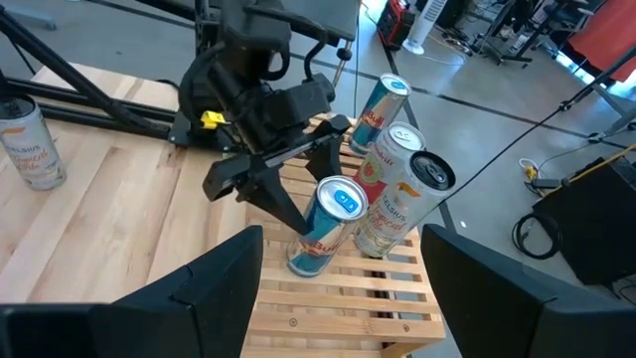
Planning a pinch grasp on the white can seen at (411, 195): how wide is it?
52 millimetres
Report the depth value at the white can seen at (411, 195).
341 millimetres
